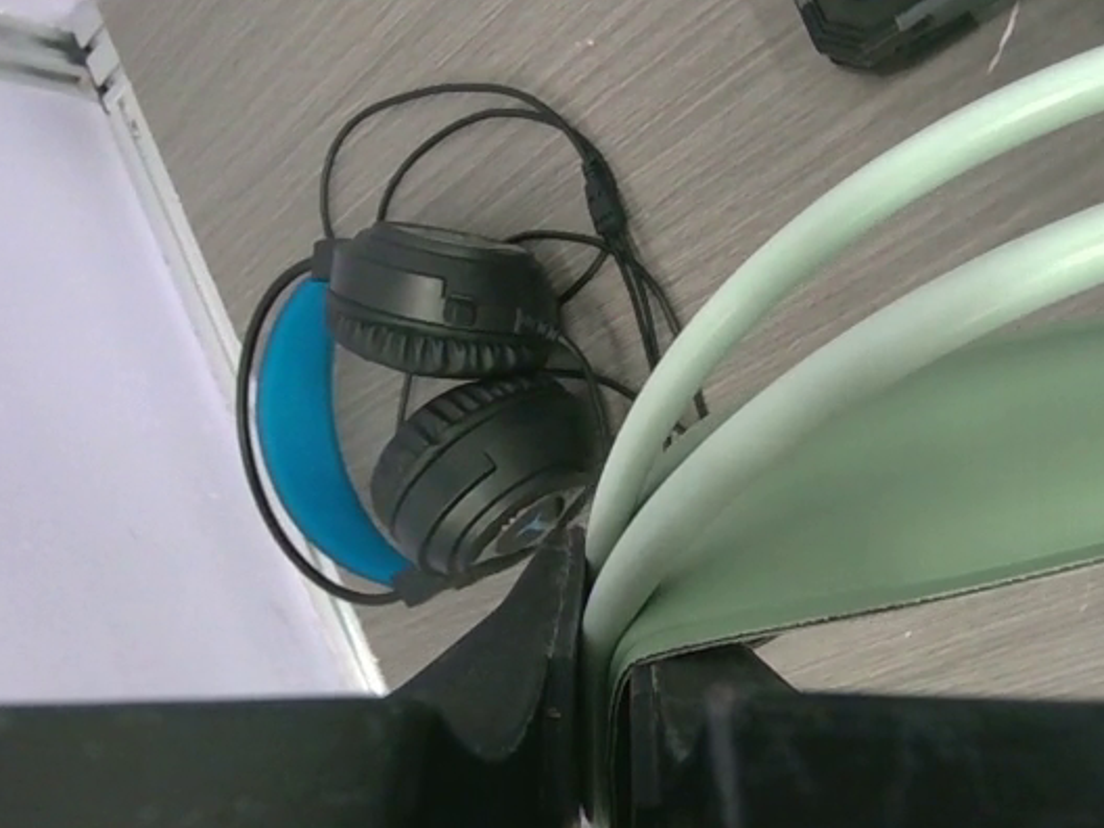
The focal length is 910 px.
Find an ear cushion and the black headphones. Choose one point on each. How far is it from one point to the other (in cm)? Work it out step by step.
Ear cushion: pixel (400, 348), depth: about 36.3 cm
Black headphones: pixel (444, 306), depth: about 35.7 cm
Difference across the image: about 2.5 cm
Depth difference = 36.3 - 35.7 = 0.6 cm
Distance = sqrt(difference across the image^2 + depth difference^2) = sqrt(2.5^2 + 0.6^2) = 2.6 cm
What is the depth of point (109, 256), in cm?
59.4
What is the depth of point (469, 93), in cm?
44.3
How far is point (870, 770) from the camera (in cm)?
3.5
